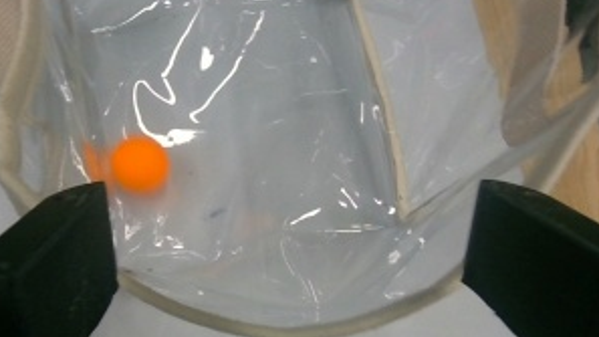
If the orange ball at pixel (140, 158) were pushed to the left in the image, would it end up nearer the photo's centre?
No
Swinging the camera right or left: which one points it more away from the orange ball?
Right
